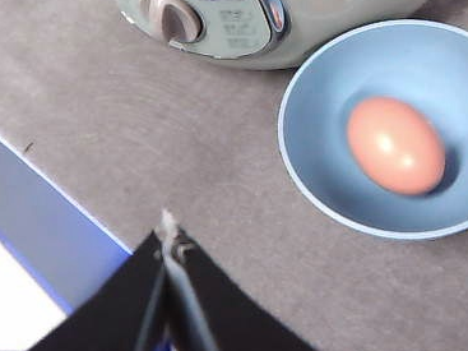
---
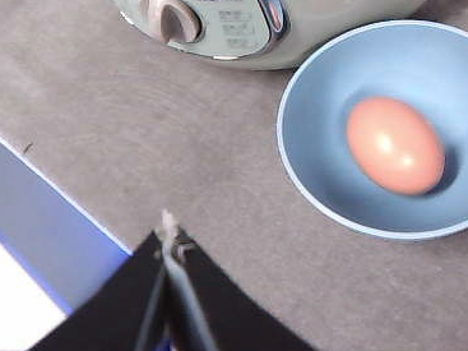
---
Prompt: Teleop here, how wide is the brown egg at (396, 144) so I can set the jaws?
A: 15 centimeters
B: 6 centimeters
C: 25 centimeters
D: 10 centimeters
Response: B

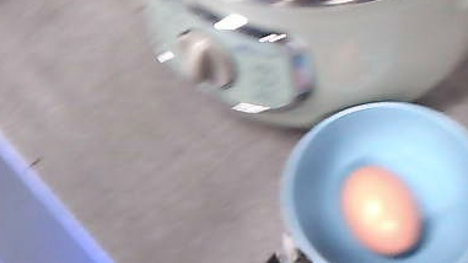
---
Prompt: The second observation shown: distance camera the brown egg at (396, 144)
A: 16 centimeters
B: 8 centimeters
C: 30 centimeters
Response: C

